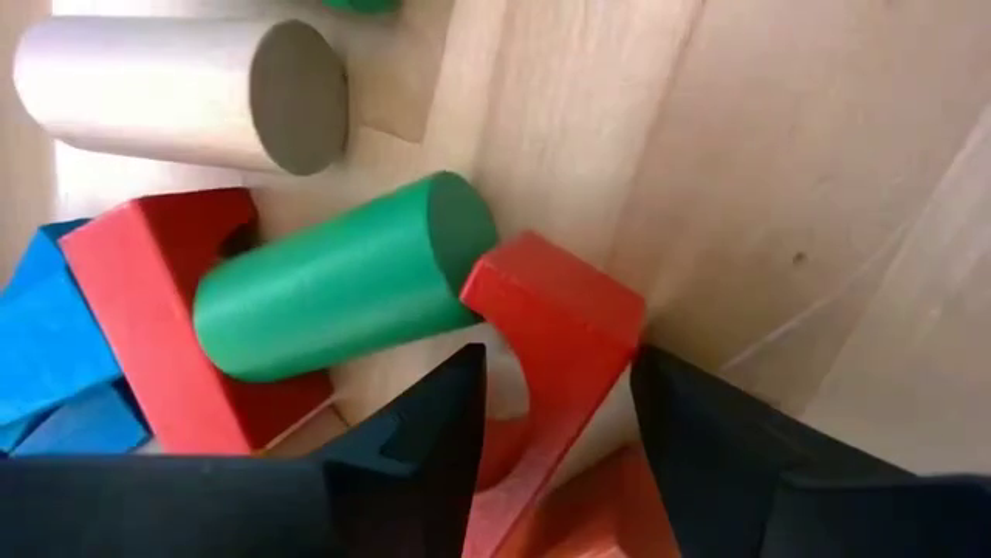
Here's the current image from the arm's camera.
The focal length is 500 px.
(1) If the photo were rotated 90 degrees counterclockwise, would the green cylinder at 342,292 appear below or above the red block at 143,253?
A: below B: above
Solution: B
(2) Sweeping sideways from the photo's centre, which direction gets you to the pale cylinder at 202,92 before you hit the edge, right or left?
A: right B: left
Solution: B
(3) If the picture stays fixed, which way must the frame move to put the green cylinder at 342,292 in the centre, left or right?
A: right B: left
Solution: B
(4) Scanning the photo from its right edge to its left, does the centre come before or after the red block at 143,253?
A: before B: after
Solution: A
